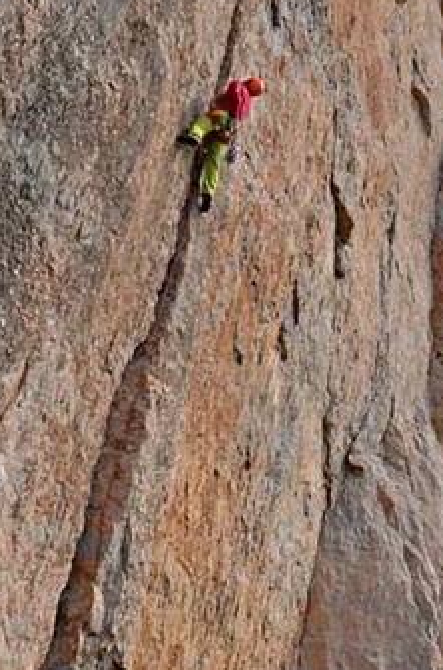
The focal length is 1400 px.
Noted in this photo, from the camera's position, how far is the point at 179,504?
9002mm

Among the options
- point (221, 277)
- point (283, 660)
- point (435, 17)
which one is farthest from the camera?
point (435, 17)

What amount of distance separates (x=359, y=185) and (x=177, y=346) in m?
3.75

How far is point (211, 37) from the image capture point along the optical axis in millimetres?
8782

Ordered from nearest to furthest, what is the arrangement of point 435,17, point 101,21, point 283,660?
point 101,21 → point 283,660 → point 435,17

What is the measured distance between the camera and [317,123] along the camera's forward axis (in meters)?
10.8

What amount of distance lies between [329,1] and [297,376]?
2932 millimetres

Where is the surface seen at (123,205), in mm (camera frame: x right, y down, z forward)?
(-549, -728, 7935)

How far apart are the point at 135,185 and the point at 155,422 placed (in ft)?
4.57

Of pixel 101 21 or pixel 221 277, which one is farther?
pixel 221 277

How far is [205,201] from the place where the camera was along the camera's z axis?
8.78m

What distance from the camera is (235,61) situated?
9154 mm

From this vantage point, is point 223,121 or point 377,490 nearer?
point 223,121

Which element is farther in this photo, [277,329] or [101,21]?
[277,329]

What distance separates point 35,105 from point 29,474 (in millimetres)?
1915

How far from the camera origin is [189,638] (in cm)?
925

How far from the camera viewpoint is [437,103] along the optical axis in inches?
575

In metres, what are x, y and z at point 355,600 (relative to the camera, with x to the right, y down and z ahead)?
(1.11, 2.19, 11.48)

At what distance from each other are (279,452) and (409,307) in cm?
344

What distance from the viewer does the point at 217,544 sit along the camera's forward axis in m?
9.53

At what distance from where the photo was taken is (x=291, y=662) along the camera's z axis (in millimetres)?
11100

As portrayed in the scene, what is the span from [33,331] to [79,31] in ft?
5.29

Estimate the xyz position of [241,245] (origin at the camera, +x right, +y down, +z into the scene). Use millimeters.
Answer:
(138, -604, 9479)
